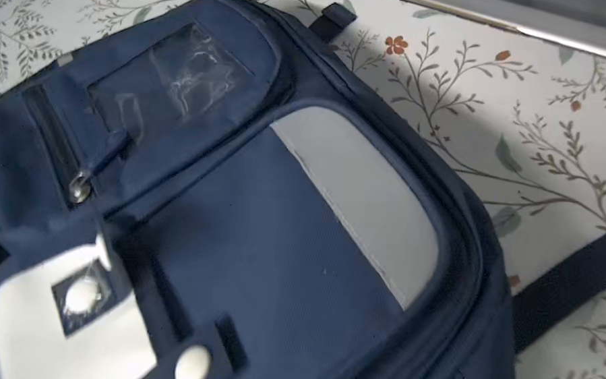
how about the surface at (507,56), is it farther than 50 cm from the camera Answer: no
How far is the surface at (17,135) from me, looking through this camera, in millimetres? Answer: ~284 mm
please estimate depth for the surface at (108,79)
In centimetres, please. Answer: ~30.1 cm
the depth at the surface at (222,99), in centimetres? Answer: ~25.9 cm
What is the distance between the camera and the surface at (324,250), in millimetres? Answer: ~188 mm
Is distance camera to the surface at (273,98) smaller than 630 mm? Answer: yes
